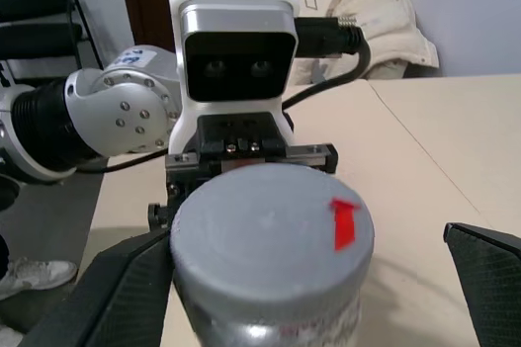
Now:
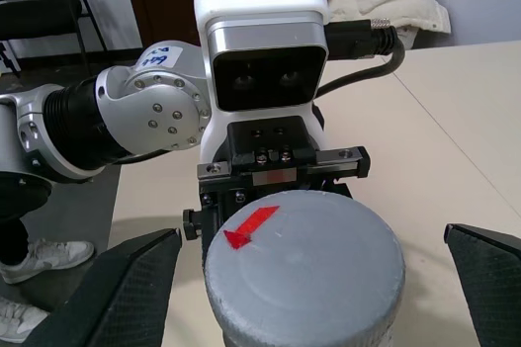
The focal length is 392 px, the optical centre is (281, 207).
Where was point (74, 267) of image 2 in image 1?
[55, 288]
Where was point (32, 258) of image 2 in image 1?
[11, 277]
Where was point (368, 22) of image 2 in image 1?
[335, 19]
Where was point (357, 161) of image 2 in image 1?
[325, 157]
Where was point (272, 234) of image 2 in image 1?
moved
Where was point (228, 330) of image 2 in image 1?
moved
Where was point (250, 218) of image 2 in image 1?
moved
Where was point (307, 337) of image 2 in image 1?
moved
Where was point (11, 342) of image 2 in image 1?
out of view
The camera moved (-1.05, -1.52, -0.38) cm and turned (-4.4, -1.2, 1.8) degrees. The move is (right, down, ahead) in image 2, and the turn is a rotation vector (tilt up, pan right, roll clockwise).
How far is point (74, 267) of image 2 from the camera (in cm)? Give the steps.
Match in image 1: (55, 288)
Lens distortion: small
With the camera's turn undone = (55, 288) rotated by (4.4, 1.2, -1.8) degrees = (71, 263)
Disparity in y = 263 - 267 = -4 px, too small to triangulate
Depth ~ 120.5 cm
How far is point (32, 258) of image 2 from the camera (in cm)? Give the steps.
Match in image 1: (11, 277)
Lens distortion: small
With the camera's turn undone = (11, 277) rotated by (4.4, 1.2, -1.8) degrees = (28, 254)
Disparity in x = 28 - 32 = -4 px, too small to triangulate
Depth ~ 114.2 cm
